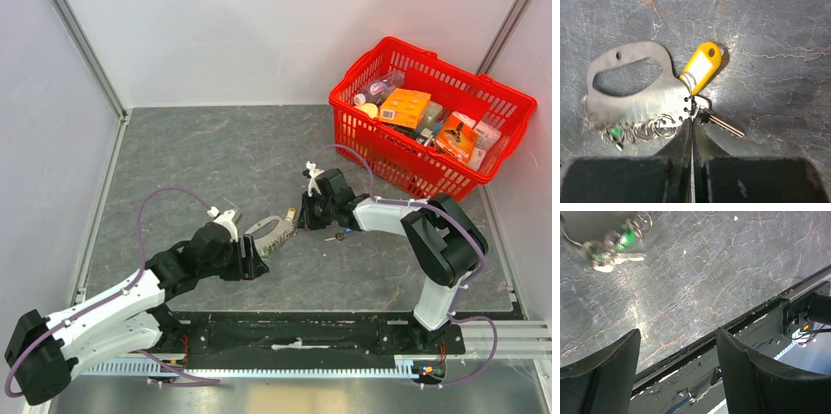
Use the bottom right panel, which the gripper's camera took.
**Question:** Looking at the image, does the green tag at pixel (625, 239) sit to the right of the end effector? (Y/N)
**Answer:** N

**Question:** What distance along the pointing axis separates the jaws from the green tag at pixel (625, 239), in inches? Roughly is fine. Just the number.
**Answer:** 4

